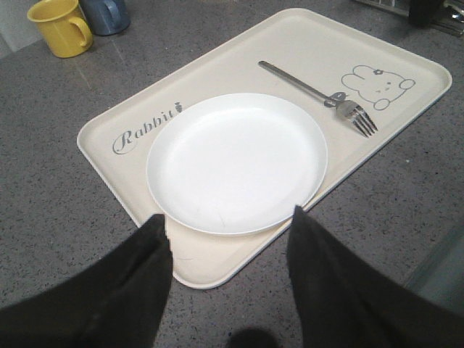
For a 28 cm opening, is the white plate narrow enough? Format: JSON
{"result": true}
